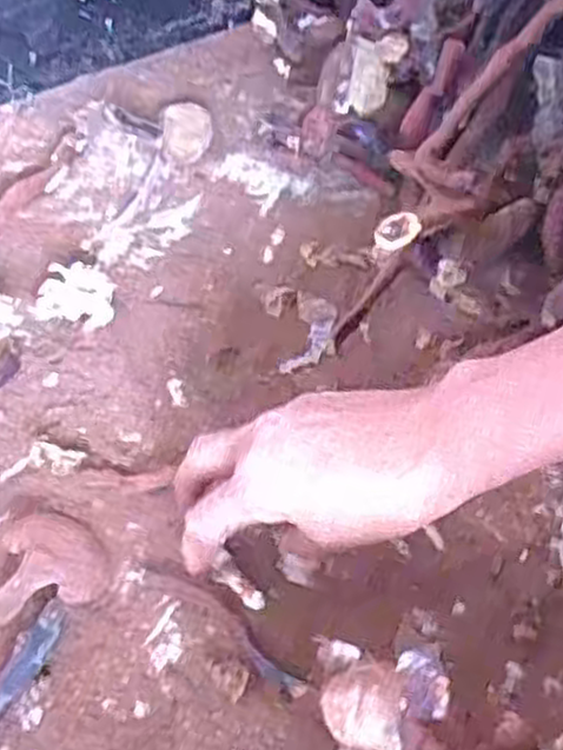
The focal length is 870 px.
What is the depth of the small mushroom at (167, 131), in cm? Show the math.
Edges: (112, 103), (200, 161)
Actual size ≈ 7.1 cm
Apparent size = √((200 − 112)² + (161 − 103)²) = 105 px
Depth = focal length × actual size / apparent size = 870 × 7.1 / 105 = 58.8 cm
